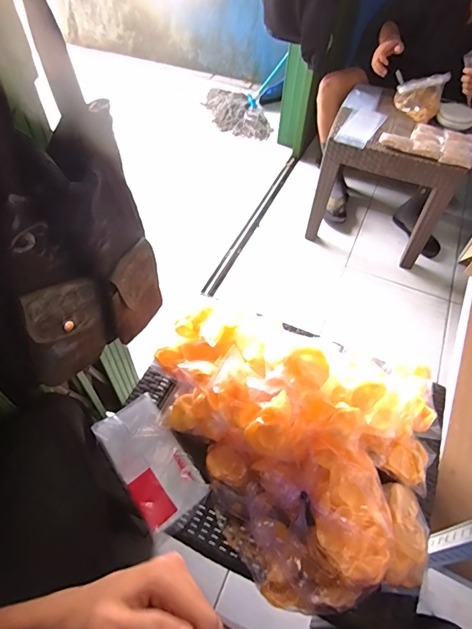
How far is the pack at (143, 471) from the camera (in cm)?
66.3
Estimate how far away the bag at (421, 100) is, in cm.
135.4
